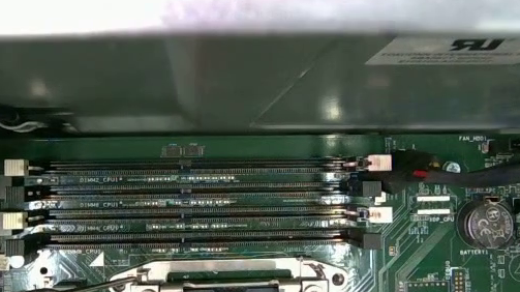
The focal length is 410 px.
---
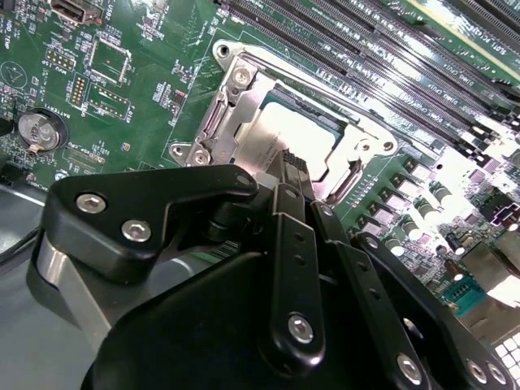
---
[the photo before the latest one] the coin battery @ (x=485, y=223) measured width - 23 mm
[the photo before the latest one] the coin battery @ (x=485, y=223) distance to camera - 174 mm
